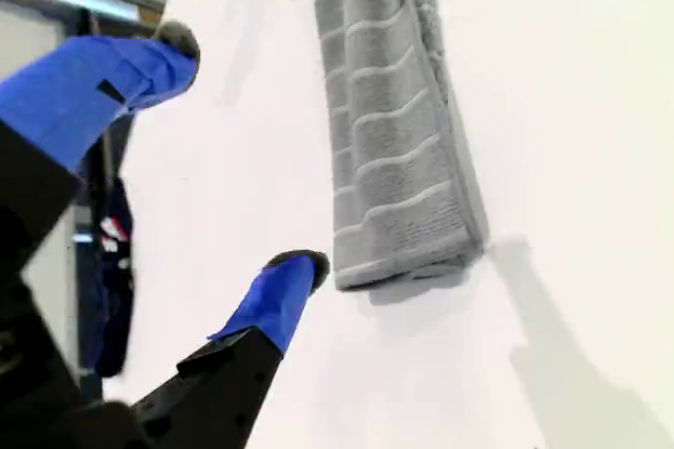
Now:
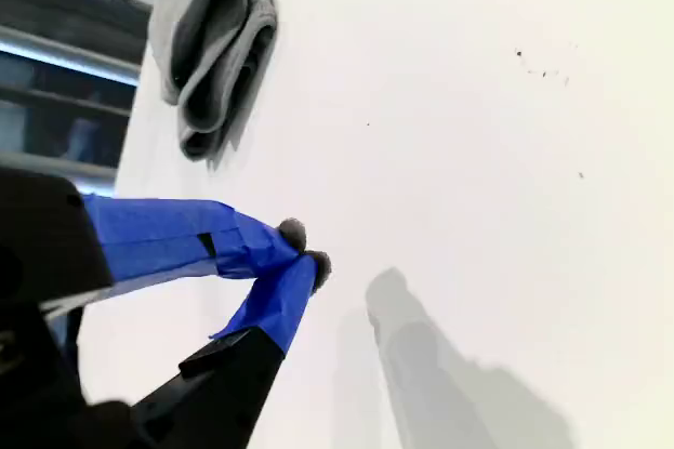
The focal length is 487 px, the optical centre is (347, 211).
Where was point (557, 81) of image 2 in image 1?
out of view
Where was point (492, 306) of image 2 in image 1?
out of view
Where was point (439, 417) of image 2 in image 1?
out of view
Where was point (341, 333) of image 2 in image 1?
[657, 265]
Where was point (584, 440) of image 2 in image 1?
out of view
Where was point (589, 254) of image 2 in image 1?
out of view
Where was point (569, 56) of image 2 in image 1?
out of view
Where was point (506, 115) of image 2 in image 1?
out of view
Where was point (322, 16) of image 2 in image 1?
out of view
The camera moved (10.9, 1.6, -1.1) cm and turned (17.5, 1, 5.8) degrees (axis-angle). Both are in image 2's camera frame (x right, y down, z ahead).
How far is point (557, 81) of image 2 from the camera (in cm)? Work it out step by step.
Same point in image 1: out of view, so can't triangulate
Depth by eye ~ 11.4 cm
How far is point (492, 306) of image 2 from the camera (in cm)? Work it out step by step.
Same point in image 1: out of view, so can't triangulate
Depth by eye ~ 11.9 cm
